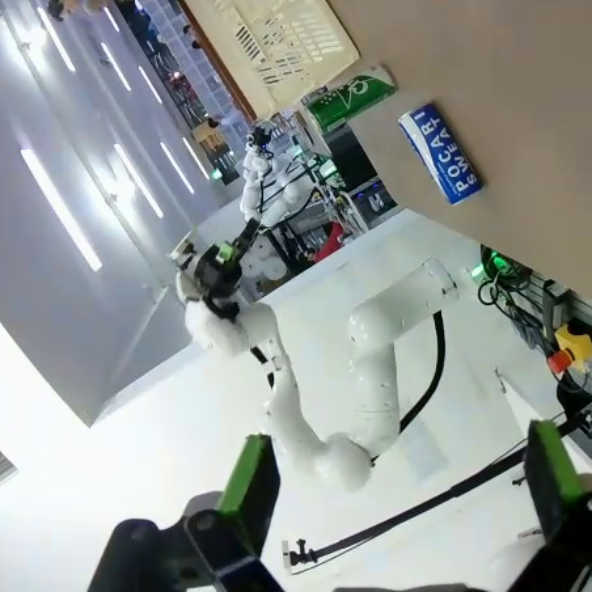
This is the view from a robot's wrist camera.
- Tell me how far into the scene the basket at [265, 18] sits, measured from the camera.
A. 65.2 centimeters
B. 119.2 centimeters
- A
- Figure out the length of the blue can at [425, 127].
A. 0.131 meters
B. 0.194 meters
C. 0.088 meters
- A
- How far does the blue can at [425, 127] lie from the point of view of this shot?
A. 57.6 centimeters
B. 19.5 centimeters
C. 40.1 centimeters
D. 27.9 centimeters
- A
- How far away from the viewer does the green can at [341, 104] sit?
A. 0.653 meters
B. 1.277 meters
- A
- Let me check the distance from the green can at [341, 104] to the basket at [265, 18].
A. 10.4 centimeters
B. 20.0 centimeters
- B
